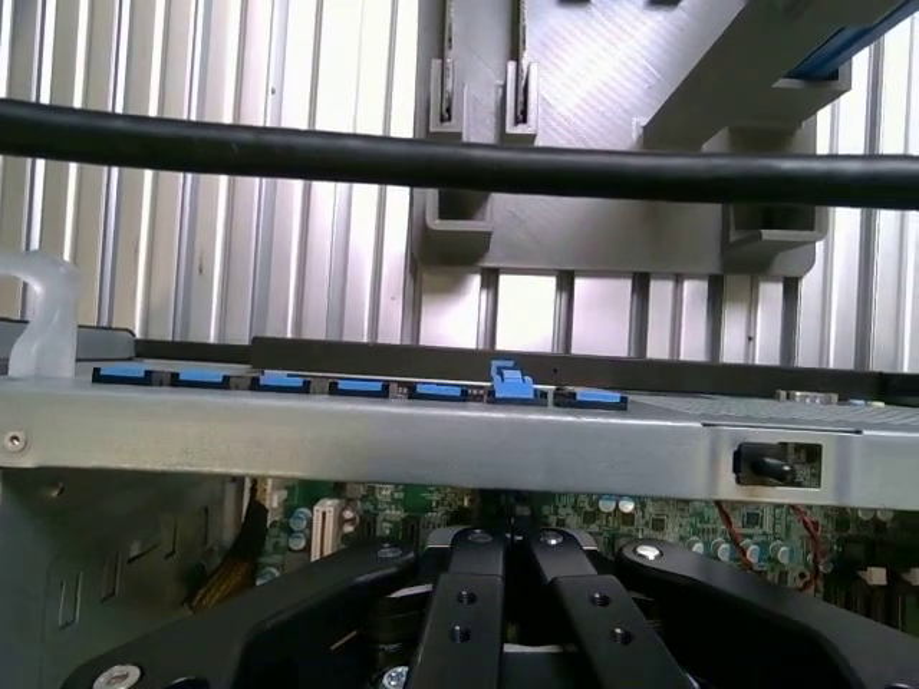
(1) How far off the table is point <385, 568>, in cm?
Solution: 19.3
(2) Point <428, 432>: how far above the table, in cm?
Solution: 17.4
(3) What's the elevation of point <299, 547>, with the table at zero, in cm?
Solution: 3.0
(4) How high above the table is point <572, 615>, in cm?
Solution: 21.1
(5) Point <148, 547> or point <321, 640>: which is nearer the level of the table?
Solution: point <148, 547>
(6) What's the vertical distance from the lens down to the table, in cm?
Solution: 29.5
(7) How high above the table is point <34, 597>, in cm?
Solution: 15.7
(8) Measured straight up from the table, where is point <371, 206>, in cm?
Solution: 0.0
